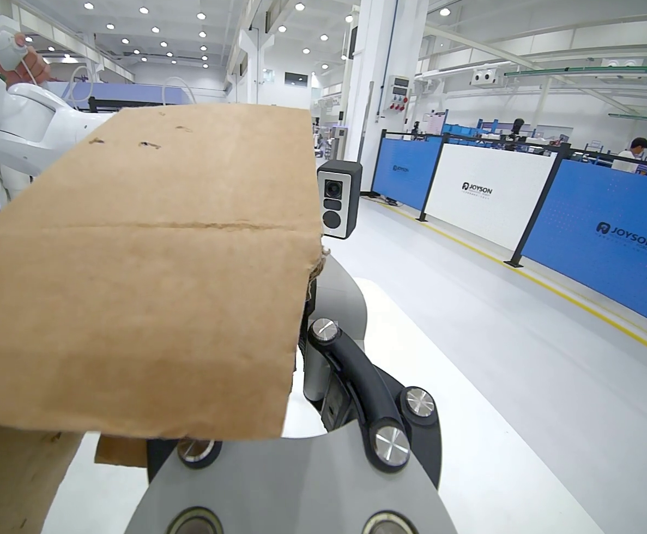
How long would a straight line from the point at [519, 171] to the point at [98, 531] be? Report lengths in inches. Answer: ~129.5 in
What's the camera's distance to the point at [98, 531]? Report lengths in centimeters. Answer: ~21.2 cm
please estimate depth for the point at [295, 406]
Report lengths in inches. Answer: ~14.1 in
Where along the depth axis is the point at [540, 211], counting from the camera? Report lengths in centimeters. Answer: ~240.3 cm
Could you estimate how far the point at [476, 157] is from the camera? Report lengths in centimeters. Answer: ~288.0 cm
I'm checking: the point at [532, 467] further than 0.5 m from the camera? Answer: no
